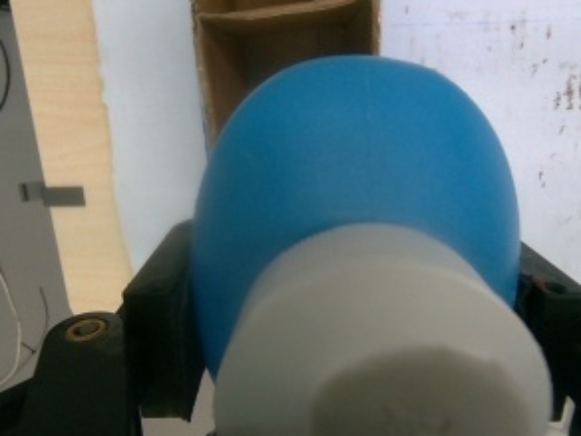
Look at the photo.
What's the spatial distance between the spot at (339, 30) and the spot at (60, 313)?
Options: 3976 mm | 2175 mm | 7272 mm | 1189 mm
1189 mm
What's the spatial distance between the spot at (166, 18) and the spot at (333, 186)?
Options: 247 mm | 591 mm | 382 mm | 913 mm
382 mm
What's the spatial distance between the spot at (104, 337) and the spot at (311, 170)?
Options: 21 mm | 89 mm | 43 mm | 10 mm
43 mm
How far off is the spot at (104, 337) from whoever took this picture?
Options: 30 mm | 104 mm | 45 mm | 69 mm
69 mm
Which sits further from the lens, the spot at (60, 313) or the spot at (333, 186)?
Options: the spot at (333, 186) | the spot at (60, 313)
the spot at (60, 313)
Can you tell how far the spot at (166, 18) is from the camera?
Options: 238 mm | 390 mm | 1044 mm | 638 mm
390 mm
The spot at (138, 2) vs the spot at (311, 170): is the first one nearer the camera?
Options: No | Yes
No
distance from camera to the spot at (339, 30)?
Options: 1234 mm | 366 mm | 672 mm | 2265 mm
366 mm
